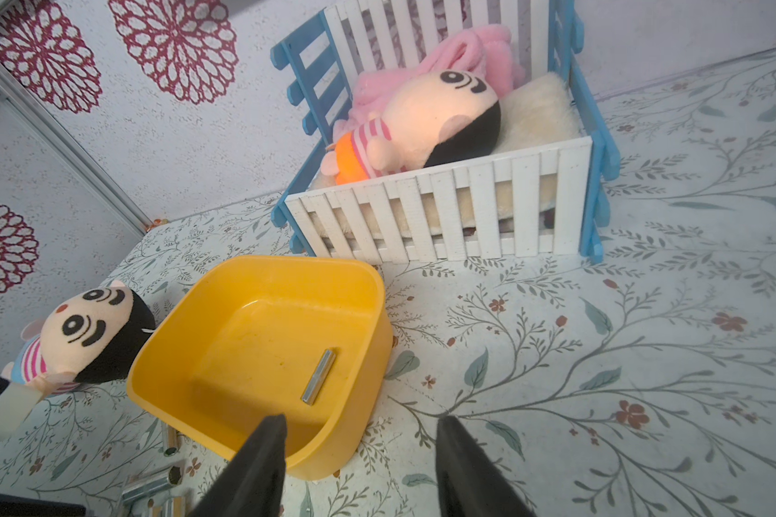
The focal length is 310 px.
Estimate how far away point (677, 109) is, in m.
0.349
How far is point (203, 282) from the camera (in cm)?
36.2
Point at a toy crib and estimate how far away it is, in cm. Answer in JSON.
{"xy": [581, 162], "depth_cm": 22.2}
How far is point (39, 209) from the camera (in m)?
0.637
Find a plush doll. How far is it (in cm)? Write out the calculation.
Pixel: (84, 346)
Edges: (63, 303), (89, 382)
Apparent size = sqrt((89 - 63)**2 + (382 - 303)**2) = 83 px
Real size ~ 9.4 cm
Depth = focal length * real size / apparent size = 310 * 9.4 / 83 = 35.1 cm
